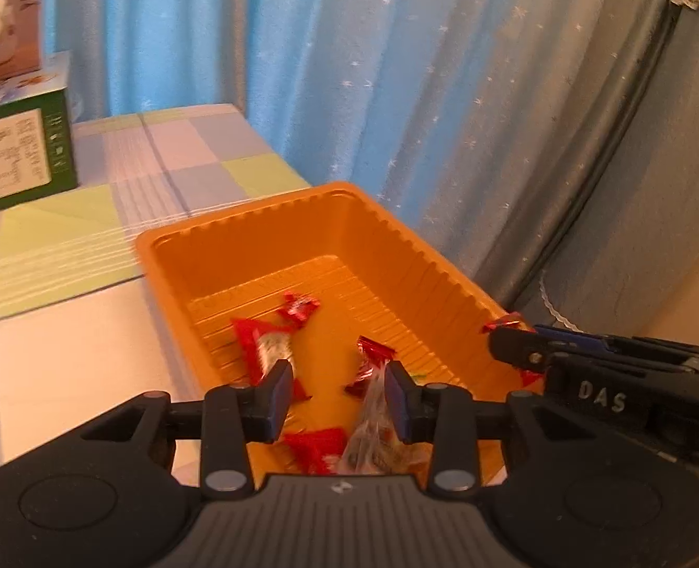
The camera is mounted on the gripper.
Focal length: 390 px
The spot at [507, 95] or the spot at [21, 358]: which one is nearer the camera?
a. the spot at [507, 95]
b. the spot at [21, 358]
b
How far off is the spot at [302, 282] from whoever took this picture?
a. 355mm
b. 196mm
a
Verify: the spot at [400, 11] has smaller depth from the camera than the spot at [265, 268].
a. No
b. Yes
a
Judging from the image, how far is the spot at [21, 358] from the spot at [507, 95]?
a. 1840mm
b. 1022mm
b
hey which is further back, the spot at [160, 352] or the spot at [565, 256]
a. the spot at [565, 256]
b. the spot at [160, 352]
a
